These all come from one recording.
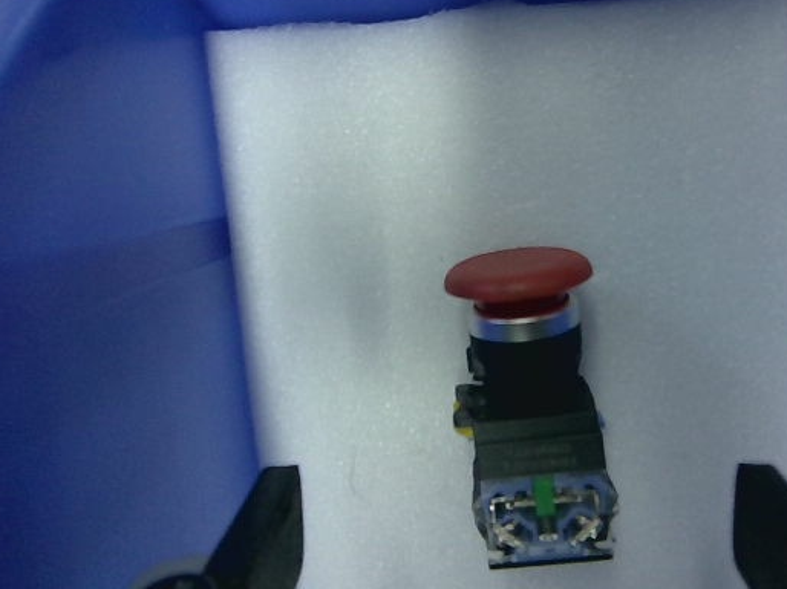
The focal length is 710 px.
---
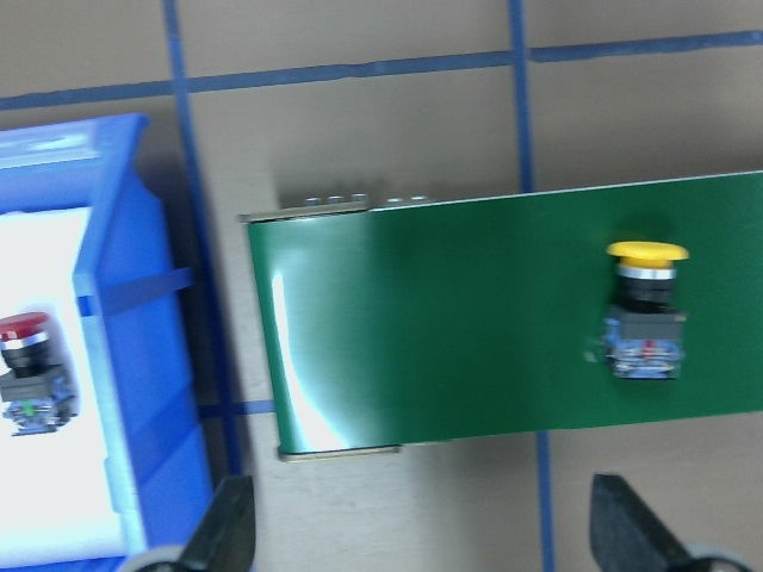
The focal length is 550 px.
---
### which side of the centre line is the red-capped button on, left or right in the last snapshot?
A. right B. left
B

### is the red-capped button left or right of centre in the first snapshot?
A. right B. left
A

